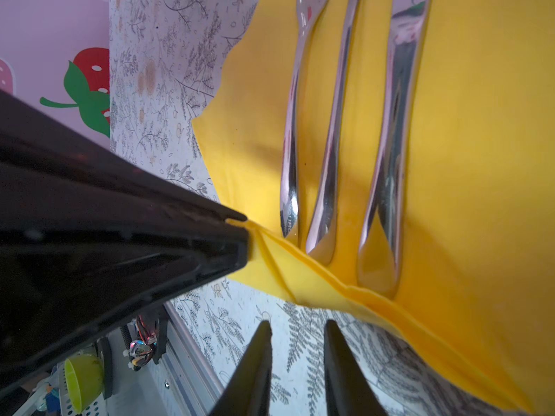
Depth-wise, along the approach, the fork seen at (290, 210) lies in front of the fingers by 0.048 metres.
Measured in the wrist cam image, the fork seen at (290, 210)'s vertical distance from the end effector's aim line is 0.027 metres up.
